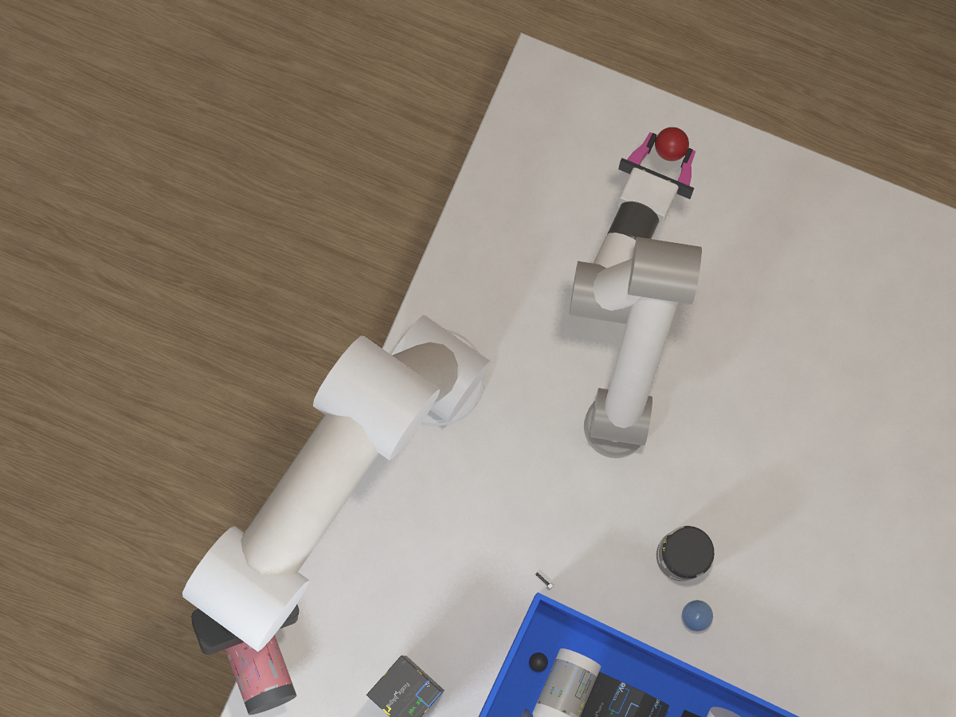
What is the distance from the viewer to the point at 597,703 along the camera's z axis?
238.1 cm

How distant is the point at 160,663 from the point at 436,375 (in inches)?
49.01

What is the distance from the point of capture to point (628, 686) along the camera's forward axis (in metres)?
2.364

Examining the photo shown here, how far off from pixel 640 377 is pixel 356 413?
390mm

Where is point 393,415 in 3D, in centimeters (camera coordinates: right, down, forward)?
(-9.6, 6.5, 203.8)

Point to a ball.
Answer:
[671, 143]

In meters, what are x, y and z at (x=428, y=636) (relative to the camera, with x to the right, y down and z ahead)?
(-0.068, 0.381, 2.462)

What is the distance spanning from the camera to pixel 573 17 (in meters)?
3.447

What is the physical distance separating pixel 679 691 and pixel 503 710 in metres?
0.242

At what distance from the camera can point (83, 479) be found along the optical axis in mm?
3296

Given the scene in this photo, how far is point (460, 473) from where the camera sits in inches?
98.41

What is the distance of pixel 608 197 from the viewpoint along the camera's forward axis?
256.6 cm

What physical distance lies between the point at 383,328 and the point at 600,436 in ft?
3.346

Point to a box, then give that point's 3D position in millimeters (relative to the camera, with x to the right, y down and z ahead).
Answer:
(405, 690), at (-92, 418, 2262)

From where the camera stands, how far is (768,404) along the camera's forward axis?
2.517 m

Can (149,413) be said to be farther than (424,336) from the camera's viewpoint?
Yes

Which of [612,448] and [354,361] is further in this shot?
[612,448]

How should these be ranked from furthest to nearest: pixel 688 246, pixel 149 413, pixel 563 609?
pixel 149 413 → pixel 563 609 → pixel 688 246

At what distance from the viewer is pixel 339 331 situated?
10.969ft
